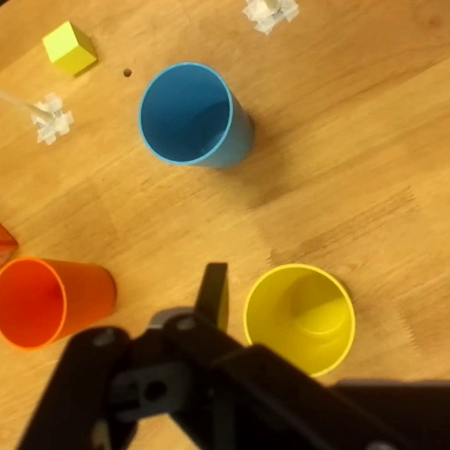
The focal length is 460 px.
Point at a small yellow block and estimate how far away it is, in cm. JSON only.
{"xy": [70, 46], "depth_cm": 43.9}
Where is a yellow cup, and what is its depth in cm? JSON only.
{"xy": [302, 318], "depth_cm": 39.6}
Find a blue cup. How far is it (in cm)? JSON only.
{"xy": [189, 115], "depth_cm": 40.5}
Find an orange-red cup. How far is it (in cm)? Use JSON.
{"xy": [42, 304], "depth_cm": 42.8}
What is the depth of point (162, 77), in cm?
35.1
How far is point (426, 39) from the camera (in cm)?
37.3
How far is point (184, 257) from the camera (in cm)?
43.3
